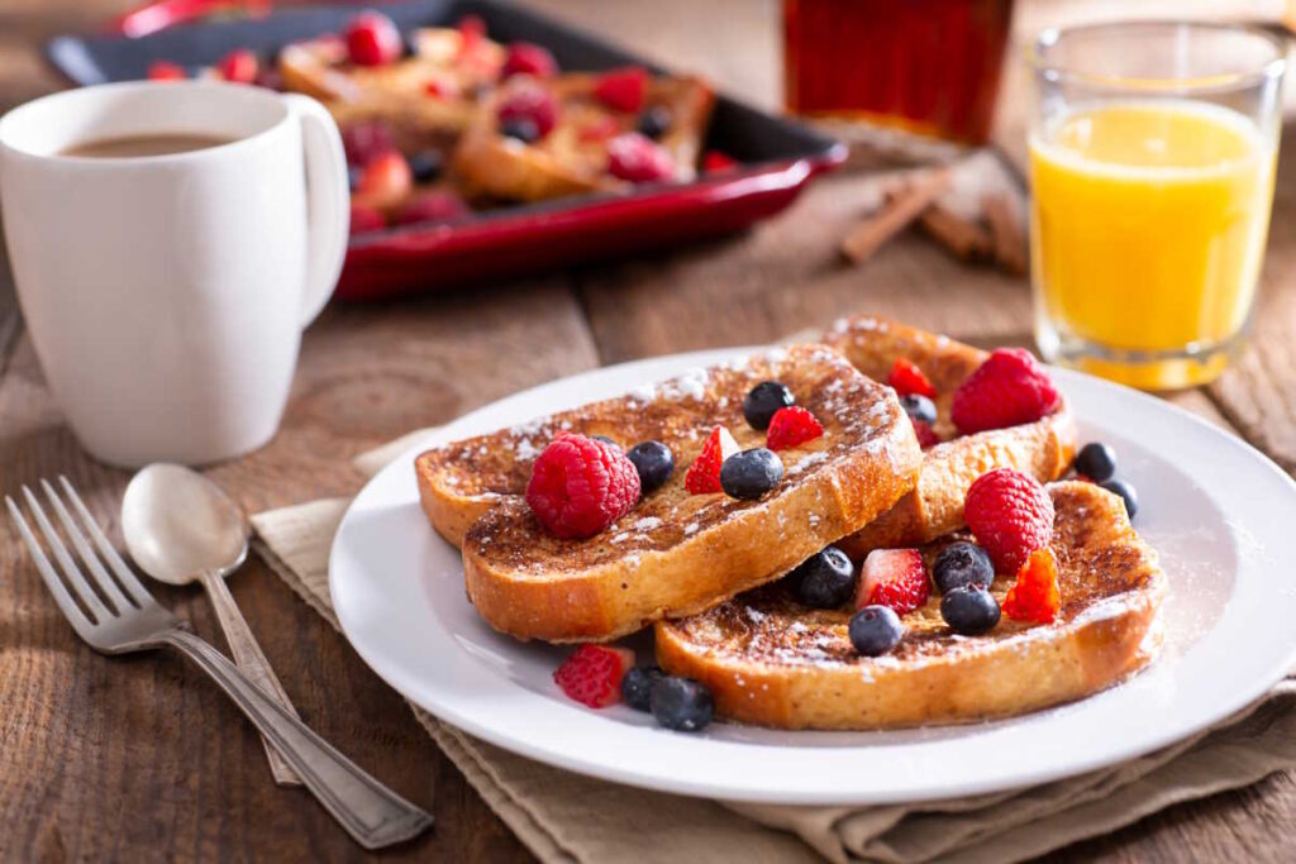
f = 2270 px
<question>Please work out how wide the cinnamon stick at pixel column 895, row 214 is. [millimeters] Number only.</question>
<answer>11</answer>
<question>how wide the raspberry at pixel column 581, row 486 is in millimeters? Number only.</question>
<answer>24</answer>
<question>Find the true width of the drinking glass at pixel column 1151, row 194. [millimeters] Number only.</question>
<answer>71</answer>
